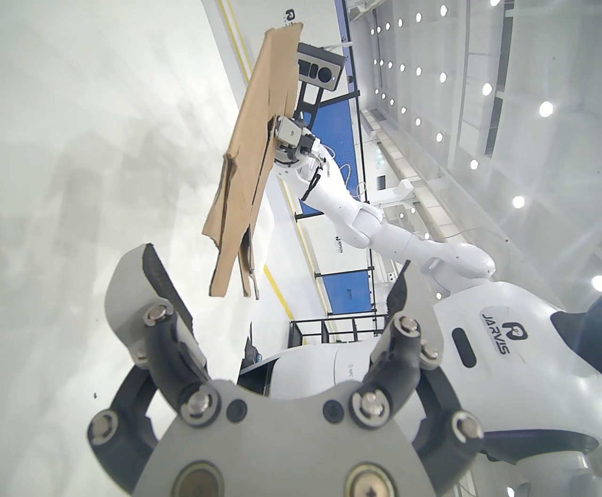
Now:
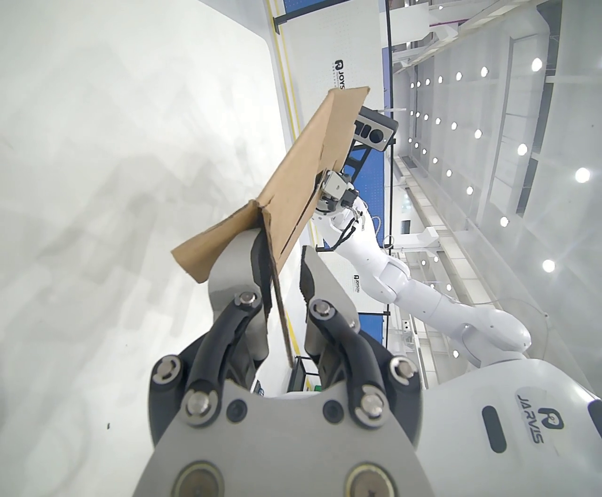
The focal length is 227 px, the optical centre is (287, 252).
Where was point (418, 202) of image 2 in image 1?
[391, 156]
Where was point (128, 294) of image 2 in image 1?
[90, 269]
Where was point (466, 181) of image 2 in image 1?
[435, 128]
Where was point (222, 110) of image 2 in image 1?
[158, 73]
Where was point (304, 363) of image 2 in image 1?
[299, 326]
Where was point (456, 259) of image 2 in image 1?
[431, 207]
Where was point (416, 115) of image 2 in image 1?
[380, 63]
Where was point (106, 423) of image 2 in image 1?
[92, 393]
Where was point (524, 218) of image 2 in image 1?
[492, 158]
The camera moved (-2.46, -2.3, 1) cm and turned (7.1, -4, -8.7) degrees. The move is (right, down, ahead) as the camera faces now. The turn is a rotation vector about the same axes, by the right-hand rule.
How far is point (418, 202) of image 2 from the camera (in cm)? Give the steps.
Match in image 1: (391, 156)
Lens distortion: small
Corrected for the turn = (391, 156) rotated by (-7.1, 4, 8.7) degrees = (418, 202)
Shift in x = 418 - 418 = 0 px, too small to triangulate
Depth by eye ≈ 588.0 cm
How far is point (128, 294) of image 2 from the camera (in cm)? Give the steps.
Match in image 1: (90, 269)
Lens distortion: too large to triangulate
Depth by eye ≈ 19.2 cm
